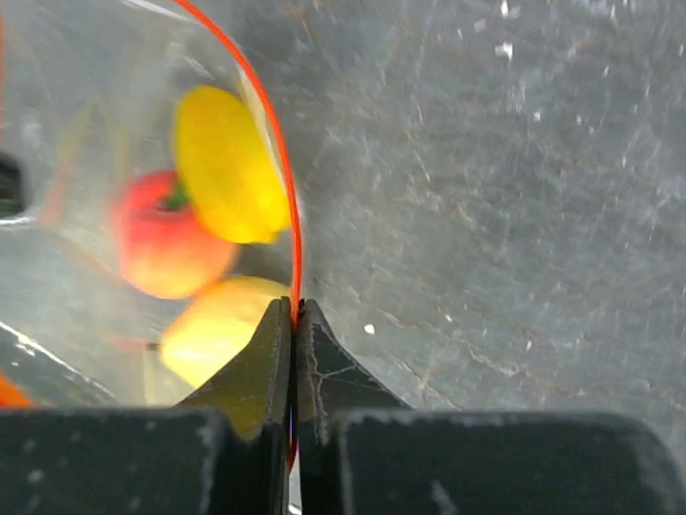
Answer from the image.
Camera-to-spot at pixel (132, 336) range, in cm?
Seen from the camera, the spot at pixel (132, 336) lies at a depth of 38.8 cm.
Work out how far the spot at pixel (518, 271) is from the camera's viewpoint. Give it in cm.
Seen from the camera, the spot at pixel (518, 271) lies at a depth of 38.0 cm.
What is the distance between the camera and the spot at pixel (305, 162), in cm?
Measured from the camera, the spot at pixel (305, 162) is 36.1 cm away.
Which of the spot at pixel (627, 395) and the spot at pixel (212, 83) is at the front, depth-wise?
Between the spot at pixel (212, 83) and the spot at pixel (627, 395), the nearer to the camera turns out to be the spot at pixel (212, 83).
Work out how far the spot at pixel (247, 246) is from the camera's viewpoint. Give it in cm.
Seen from the camera, the spot at pixel (247, 246) lies at a depth of 36.6 cm.
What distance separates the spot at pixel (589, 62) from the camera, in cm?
The camera sees the spot at pixel (589, 62) at a depth of 34.9 cm.
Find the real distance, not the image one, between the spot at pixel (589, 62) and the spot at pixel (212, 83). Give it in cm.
A straight line from the spot at pixel (589, 62) to the spot at pixel (212, 83) would be 23.8 cm long.
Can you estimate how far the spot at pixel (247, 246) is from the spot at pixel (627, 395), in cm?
The spot at pixel (247, 246) lies at a distance from the spot at pixel (627, 395) of about 28.6 cm.
